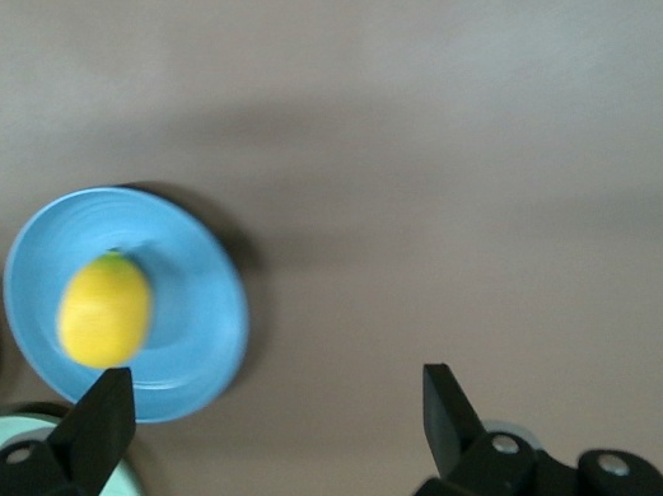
Any idea how wide the lemon is (cm)? -> 6
Checking: how far is the blue plate from my camera right now (cm)? -> 40
